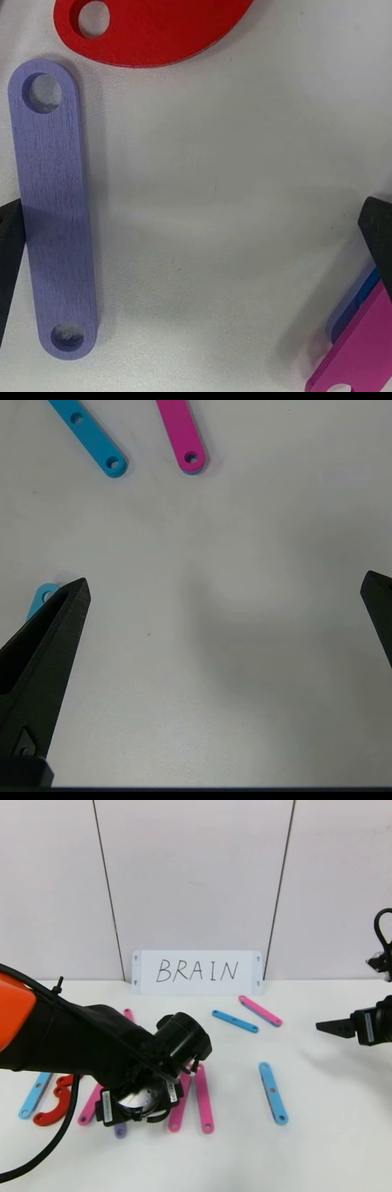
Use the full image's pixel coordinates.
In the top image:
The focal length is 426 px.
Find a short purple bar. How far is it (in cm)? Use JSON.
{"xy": [53, 207], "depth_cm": 11.9}
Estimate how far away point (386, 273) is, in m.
0.10
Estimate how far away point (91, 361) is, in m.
0.14
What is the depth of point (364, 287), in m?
0.13
